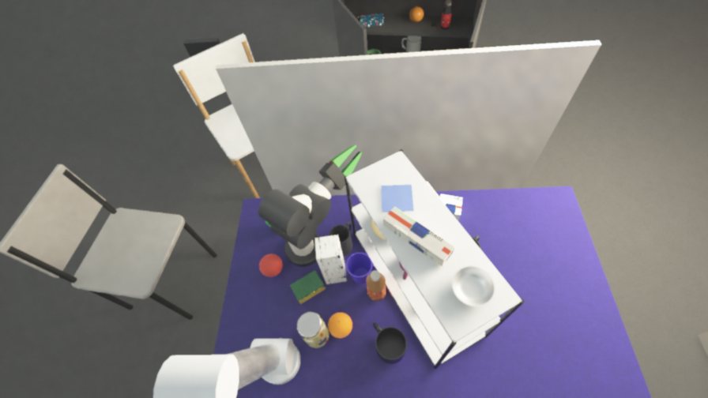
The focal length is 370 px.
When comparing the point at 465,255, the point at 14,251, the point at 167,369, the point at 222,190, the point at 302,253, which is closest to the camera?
the point at 167,369

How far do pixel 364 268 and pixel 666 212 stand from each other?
2062 millimetres

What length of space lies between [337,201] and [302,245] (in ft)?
1.040

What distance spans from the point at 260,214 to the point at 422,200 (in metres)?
0.467

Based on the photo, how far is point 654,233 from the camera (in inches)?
84.13

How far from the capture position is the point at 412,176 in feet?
3.370

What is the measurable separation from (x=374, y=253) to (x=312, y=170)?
0.652 m

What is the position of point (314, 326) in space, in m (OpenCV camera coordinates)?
(-0.113, 0.362, 1.041)

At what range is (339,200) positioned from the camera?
56.54 inches

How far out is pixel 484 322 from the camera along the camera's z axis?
0.805 m

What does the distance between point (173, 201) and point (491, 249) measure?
2125 mm

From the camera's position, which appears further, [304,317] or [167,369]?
[304,317]

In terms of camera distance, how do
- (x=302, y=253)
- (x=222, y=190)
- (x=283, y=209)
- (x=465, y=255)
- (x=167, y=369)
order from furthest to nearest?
(x=222, y=190) → (x=302, y=253) → (x=283, y=209) → (x=465, y=255) → (x=167, y=369)

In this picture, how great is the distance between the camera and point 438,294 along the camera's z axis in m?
0.845

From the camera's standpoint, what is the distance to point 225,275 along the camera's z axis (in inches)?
86.68

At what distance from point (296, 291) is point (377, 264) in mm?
287

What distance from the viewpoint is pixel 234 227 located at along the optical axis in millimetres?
2376

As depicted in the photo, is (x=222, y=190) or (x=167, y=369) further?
(x=222, y=190)

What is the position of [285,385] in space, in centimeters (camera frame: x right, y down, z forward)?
(-20.5, 55.9, 109.9)

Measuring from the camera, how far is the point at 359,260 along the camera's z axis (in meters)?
1.236

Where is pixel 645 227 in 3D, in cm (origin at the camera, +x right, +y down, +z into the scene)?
(171.7, 17.0, 215.9)

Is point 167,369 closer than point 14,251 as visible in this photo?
Yes

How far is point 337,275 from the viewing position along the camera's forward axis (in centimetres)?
120.1
